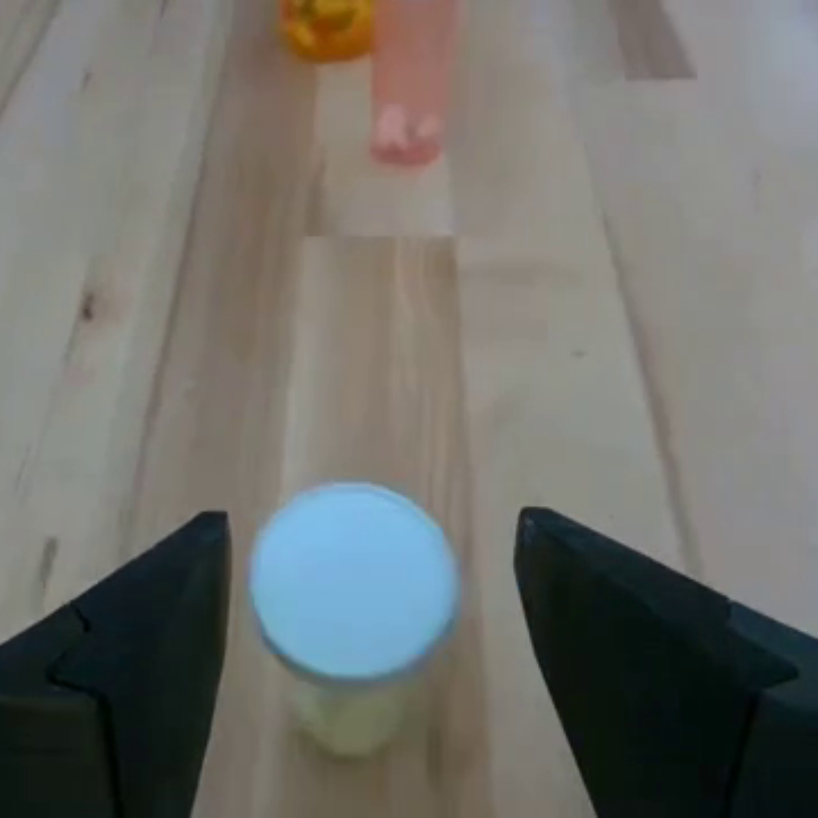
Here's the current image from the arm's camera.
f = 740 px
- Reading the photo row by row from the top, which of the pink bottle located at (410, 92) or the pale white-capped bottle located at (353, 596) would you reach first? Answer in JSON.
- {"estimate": "the pink bottle"}
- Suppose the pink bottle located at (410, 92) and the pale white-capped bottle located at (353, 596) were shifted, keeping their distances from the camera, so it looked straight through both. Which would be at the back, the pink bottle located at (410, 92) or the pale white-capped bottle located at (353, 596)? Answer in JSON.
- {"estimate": "the pink bottle"}
